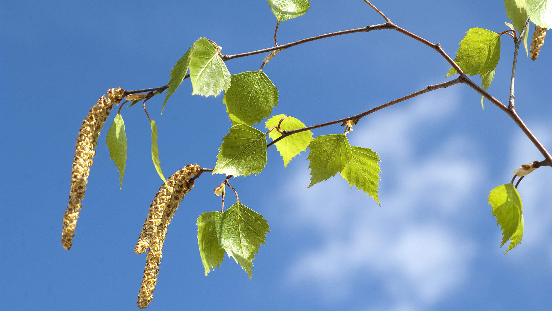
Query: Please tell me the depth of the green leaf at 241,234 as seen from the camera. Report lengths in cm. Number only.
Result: 20.7
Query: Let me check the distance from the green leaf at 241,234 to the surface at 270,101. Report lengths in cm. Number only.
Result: 4.7
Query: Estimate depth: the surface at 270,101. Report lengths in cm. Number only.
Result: 20.7
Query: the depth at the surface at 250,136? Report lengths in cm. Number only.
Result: 19.6
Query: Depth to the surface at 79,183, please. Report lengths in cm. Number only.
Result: 18.7
